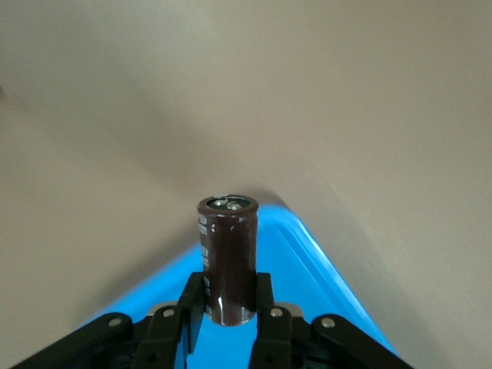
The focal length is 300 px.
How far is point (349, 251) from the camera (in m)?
0.298
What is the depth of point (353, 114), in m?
0.275
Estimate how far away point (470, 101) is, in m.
0.272
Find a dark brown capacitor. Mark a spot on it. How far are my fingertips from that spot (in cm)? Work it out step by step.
Where the fingertips would meet: pixel (229, 300), depth ≈ 16.4 cm
Dark brown capacitor: pixel (227, 226), depth ≈ 13.4 cm
Ahead = object depth − fingertip depth = 13.4 − 16.4 = -3.0 cm
Right of the fingertips ≈ 0.1 cm
Down from the fingertips ≈ -4.5 cm
Total distance = √(ahead² + right² + down²) = √((-3.0)² + 0.1² + (-4.5)²) = 5.4 cm
